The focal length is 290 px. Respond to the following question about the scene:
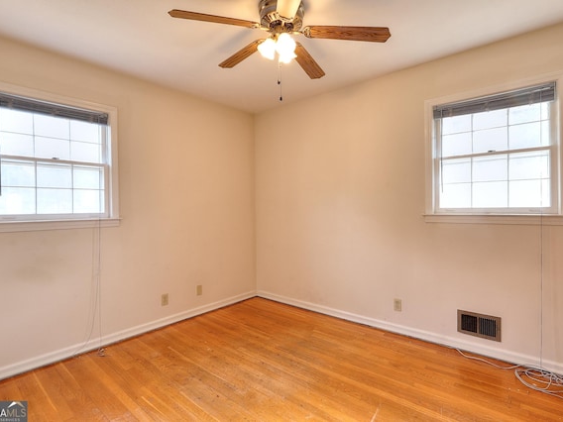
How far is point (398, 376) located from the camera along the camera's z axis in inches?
87.3

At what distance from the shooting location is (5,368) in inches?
88.1

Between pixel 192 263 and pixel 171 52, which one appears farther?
pixel 192 263

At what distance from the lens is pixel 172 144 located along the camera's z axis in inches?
130

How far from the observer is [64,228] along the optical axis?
2545mm

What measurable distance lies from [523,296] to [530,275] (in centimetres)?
18

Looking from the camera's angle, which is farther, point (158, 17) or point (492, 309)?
point (492, 309)

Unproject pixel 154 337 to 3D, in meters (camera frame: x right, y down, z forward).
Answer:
(-1.28, 1.27, 2.93)

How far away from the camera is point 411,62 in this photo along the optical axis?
2.74 metres

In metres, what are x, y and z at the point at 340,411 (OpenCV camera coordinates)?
(0.37, 1.27, 1.85)

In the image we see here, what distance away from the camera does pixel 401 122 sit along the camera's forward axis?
9.52 ft

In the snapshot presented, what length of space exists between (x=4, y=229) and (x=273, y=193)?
273 centimetres

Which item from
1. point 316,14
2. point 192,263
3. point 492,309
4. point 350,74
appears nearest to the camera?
point 316,14

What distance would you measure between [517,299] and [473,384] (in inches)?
31.2

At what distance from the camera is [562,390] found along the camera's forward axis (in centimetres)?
202

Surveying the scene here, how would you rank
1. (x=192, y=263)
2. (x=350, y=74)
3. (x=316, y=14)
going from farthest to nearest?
1. (x=192, y=263)
2. (x=350, y=74)
3. (x=316, y=14)

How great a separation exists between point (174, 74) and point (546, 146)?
10.9ft

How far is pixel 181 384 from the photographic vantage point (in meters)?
2.14

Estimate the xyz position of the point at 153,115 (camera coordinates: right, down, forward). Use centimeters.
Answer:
(-138, -103, 313)

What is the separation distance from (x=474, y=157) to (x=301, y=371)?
7.66 feet

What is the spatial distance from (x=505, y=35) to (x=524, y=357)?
101 inches

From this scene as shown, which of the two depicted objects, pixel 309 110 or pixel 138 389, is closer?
pixel 138 389

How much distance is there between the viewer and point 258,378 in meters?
2.20
